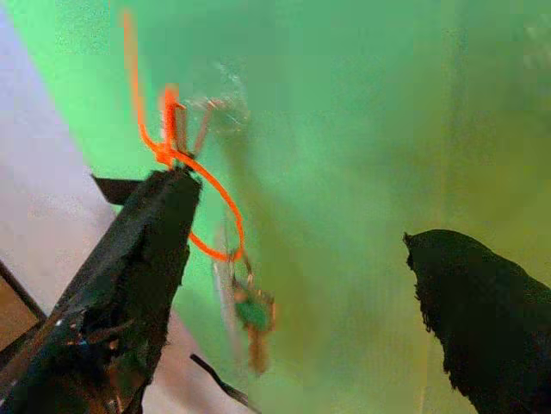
Point <321, 57> appears at a camera distance of 10.2 cm.
Judging by eye, point <82, 170> is 22.7 cm from the camera.
Depth-wise, of point <91, 106> and point <251, 26>, the nearer is point <251, 26>.
Point <251, 26> lies at a distance from point <321, 57> of about 2.5 cm.
Point <318, 159> is farther from the camera than point <533, 51> by 4.5 cm.
The Euclidean distance from point <254, 161> to point <533, 51> measures 9.1 cm.
